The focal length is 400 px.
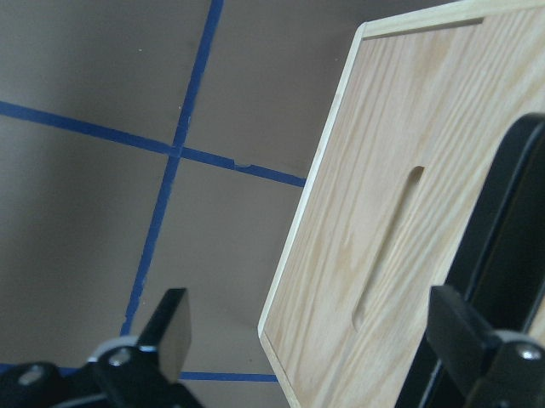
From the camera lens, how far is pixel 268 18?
1.122 feet

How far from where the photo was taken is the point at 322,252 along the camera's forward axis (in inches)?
13.50

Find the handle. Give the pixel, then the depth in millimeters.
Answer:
[502, 255], 152 millimeters

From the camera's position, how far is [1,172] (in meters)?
0.314

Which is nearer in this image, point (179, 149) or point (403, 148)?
point (403, 148)

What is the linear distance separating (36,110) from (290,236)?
247 mm

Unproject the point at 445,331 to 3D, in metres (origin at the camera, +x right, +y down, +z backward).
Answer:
(0.053, 0.042, -0.128)

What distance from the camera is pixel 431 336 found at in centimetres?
14.2

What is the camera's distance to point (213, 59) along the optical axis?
33.8cm

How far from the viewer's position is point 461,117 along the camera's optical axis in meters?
0.224

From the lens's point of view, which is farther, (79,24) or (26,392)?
(79,24)

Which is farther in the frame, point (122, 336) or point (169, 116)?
point (122, 336)

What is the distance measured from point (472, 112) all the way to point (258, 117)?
0.639ft

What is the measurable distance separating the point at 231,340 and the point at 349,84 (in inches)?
11.39

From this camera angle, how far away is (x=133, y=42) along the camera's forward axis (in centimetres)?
31.6

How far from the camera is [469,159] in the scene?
213mm

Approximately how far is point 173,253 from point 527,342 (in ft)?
1.051

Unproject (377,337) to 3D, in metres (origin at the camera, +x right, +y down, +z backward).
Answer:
(0.063, 0.086, -0.255)
